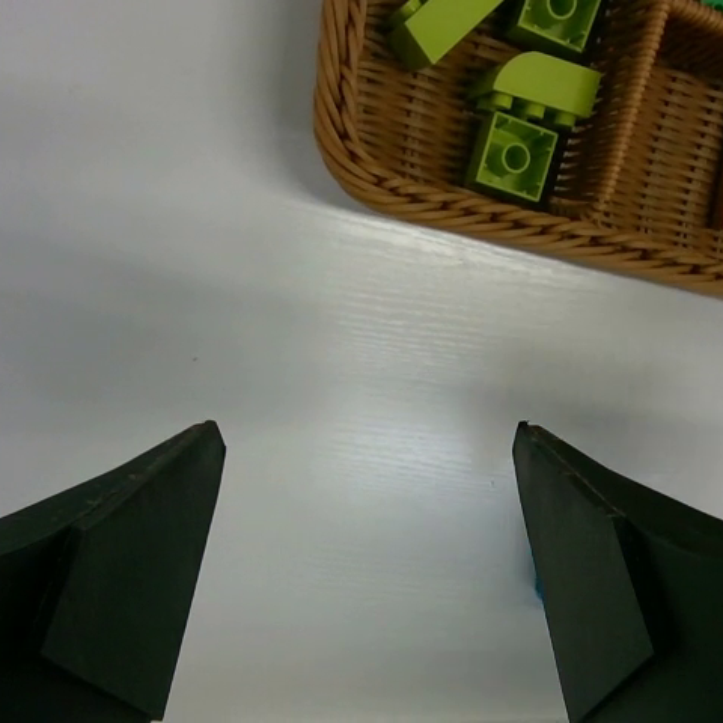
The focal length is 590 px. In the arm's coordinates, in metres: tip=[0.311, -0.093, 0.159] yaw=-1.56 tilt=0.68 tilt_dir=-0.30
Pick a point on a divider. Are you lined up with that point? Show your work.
Divider: pixel (625, 113)
Spot straight below the gripper: (304, 331)
Gap right in the image ~ 0.127 m
Gap up in the image ~ 0.095 m
Image right, in the arm's axes = (cos(yaw), sin(yaw)) = (cos(-1.56), sin(-1.56)) = (0.011, -1.000)
Image up, in the arm's axes = (-sin(yaw), cos(yaw)) = (1.000, 0.011)
Move = gap right * image right + gap up * image up = 0.127 * (0.011, -1.000) + 0.095 * (1.000, 0.011) = (0.096, -0.126) m
Goal = tip + move = (0.311, -0.093) + (0.096, -0.126) = (0.407, -0.219) m
Distance to move = sqrt(0.096**2 + (-0.126)**2) = 0.158 m
Lined up (within 0.02 m)? 0.158 >= 0.02, so no
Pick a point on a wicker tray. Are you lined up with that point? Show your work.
Wicker tray: pixel (402, 189)
Spot straight below the gripper: (304, 331)
Gap right in the image ~ 0.034 m
Gap up in the image ~ 0.065 m
Image right, in the arm's axes = (cos(yaw), sin(yaw)) = (cos(-1.56), sin(-1.56)) = (0.011, -1.000)
Image up, in the arm's axes = (-sin(yaw), cos(yaw)) = (1.000, 0.011)
Move = gap right * image right + gap up * image up = 0.034 * (0.011, -1.000) + 0.065 * (1.000, 0.011) = (0.065, -0.033) m
Goal = tip + move = (0.311, -0.093) + (0.065, -0.033) = (0.376, -0.126) m
Distance to move = sqrt(0.065**2 + (-0.033)**2) = 0.073 m
Lined up (within 0.02 m)? 0.073 >= 0.02, so no
